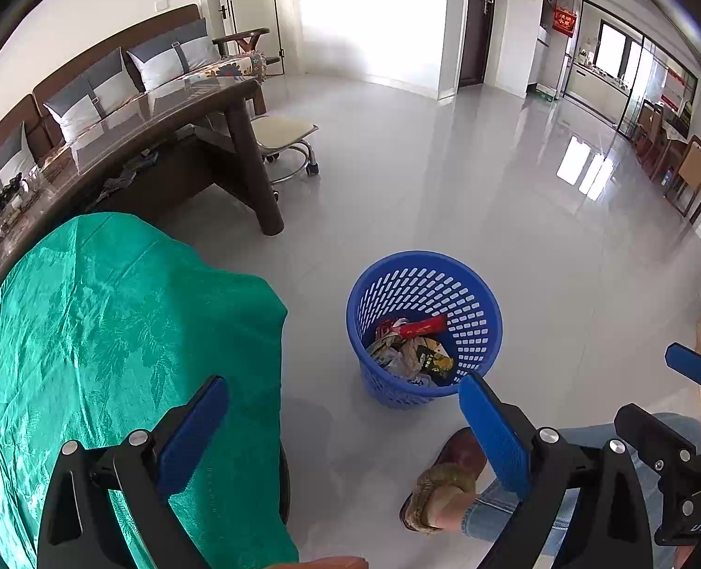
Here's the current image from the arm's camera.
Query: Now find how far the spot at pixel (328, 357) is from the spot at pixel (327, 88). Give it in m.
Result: The estimated distance from the spot at pixel (328, 357) to the spot at pixel (327, 88) is 2.044 m.
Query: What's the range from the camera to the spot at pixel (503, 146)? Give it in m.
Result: From the lens, the spot at pixel (503, 146) is about 1.302 m away.
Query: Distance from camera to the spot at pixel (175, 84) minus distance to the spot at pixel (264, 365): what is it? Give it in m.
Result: The distance from the camera to the spot at pixel (175, 84) exceeds that to the spot at pixel (264, 365) by 0.433 m.
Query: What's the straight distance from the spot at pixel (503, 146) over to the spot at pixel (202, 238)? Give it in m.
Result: The 3D distance between the spot at pixel (503, 146) and the spot at pixel (202, 238) comes to 1.562 m.
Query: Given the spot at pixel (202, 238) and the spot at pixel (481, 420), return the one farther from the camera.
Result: From the camera's viewpoint, the farther of the spot at pixel (202, 238) and the spot at pixel (481, 420) is the spot at pixel (202, 238).
